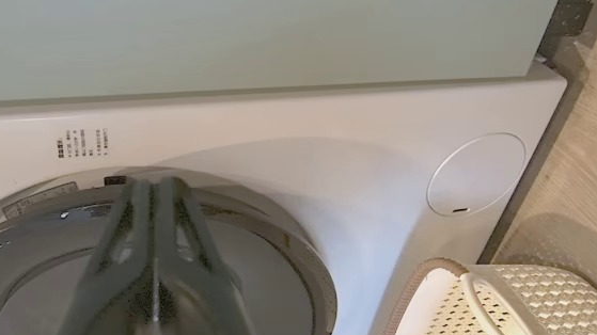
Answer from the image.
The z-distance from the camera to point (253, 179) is 20 in.
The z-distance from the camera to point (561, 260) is 25 in.
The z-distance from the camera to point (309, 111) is 19 in.
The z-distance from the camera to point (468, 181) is 24 in.
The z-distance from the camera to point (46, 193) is 17 in.
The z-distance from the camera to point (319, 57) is 18 in.
